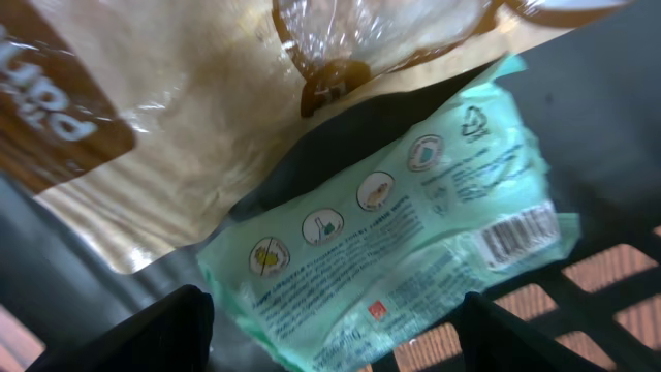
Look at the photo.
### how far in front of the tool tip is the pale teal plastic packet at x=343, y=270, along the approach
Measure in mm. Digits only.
18

